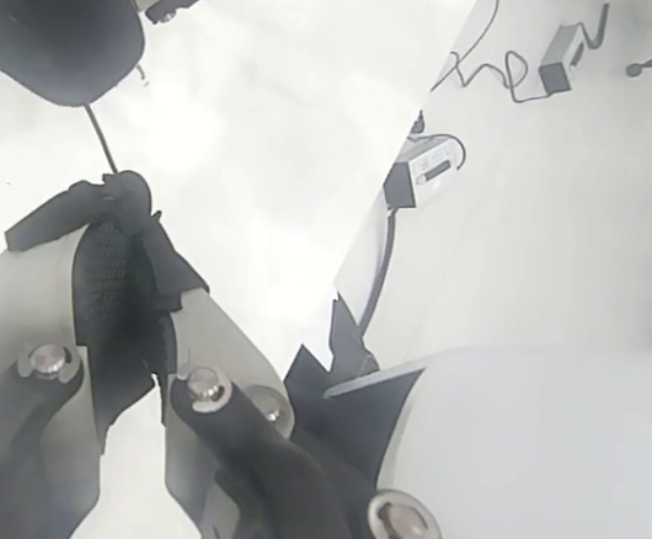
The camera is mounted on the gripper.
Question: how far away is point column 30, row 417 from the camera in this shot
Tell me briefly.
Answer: It's 7.5 cm away.

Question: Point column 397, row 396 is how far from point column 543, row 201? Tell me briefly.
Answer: Best guess: 210.4 cm.

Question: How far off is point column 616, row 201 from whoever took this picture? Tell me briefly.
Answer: The camera is 315.1 cm from point column 616, row 201.

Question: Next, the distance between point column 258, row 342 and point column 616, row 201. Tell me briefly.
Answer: I'd say 309.5 cm.

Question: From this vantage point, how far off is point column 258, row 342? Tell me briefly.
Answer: Around 36.9 cm.

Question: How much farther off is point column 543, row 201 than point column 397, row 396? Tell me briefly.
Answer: Point column 543, row 201 sits 193.7 cm further back.

